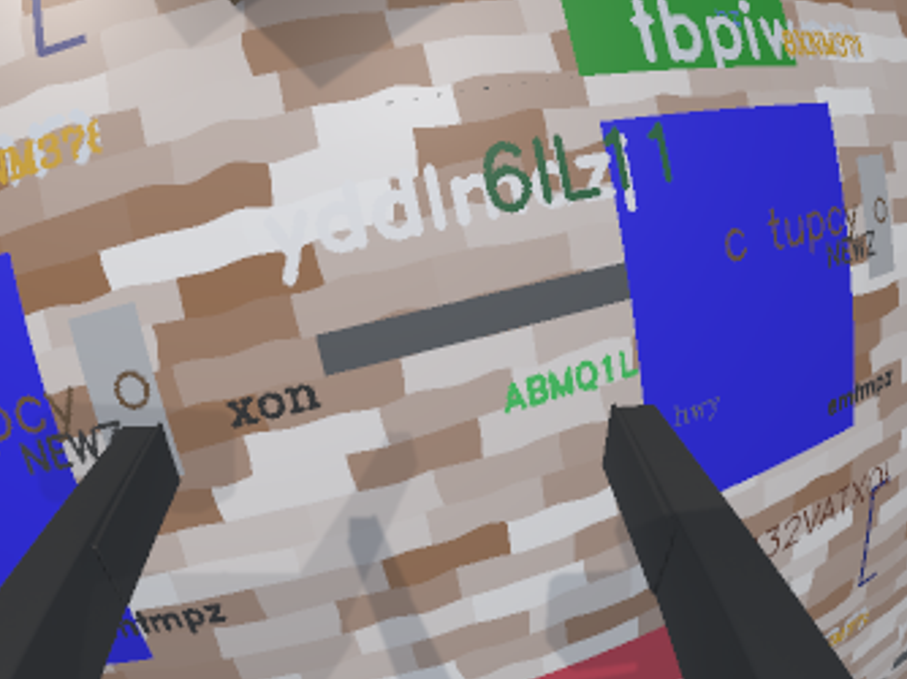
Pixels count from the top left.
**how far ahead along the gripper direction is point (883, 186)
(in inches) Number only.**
5.6

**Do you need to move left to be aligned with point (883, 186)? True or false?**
false

